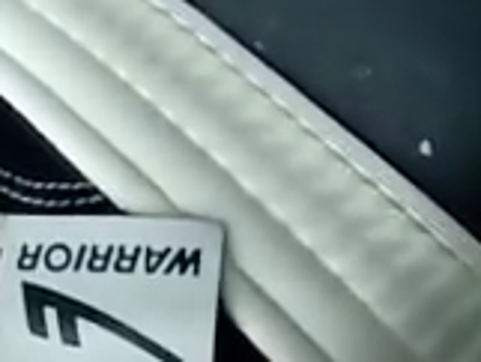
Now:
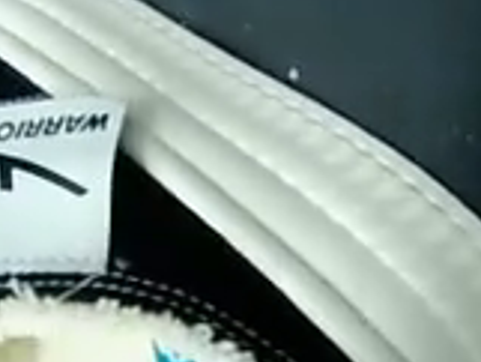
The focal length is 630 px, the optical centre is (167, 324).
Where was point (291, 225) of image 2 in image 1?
out of view
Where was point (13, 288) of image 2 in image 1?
out of view
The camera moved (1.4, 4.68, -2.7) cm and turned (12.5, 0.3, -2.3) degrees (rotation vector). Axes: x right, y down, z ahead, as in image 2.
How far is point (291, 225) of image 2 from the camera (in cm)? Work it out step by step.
Same point in image 1: out of view, so can't triangulate
Depth ~ 10.3 cm
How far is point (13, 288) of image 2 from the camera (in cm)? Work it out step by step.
Same point in image 1: out of view, so can't triangulate
Depth ~ 10.9 cm
